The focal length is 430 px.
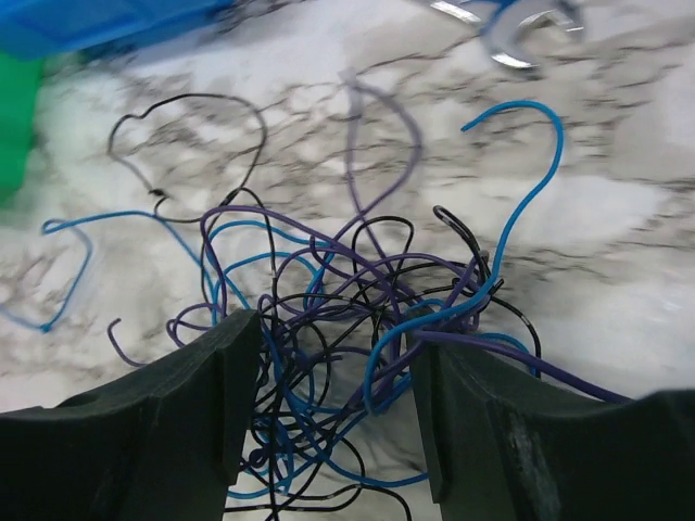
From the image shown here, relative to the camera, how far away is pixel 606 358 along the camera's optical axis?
0.133 meters

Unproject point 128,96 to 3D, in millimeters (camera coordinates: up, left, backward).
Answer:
(96, 128, -243)

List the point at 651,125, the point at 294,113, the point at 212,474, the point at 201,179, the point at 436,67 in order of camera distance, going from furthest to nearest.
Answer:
the point at 201,179 > the point at 294,113 > the point at 436,67 > the point at 651,125 > the point at 212,474

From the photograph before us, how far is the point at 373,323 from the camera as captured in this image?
166 millimetres

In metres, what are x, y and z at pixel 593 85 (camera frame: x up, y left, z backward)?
(0.060, -0.082, -0.142)

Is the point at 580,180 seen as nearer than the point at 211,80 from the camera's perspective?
Yes

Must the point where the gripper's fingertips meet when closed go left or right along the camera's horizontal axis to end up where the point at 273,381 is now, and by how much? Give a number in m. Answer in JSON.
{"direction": "left", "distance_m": 0.026}

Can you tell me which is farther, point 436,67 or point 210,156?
point 210,156

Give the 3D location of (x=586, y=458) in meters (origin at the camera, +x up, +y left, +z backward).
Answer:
(-0.021, -0.025, -0.044)

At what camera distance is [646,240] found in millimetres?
131

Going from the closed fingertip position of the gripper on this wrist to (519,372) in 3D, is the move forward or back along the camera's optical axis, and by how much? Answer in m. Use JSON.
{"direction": "back", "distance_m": 0.061}

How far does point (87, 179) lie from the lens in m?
0.252

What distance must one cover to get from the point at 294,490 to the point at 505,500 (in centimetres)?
13.2

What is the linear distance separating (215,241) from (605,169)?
0.164m

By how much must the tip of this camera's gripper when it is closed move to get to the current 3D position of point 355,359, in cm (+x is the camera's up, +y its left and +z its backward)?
(-1.9, -0.8, -2.0)

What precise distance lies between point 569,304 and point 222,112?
0.582ft

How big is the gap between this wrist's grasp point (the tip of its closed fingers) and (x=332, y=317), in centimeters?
2.4

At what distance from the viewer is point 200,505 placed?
9.0 centimetres

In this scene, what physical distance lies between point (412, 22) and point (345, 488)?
7.41 inches

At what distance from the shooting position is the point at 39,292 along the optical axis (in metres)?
0.262

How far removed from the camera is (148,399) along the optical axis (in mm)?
72

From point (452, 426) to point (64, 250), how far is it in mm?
258

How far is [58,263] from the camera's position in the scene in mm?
256

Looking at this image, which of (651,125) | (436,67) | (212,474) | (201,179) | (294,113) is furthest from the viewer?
(201,179)

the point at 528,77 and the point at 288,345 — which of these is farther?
the point at 288,345

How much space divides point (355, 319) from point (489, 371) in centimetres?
8.7

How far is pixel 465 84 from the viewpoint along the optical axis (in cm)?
16.1
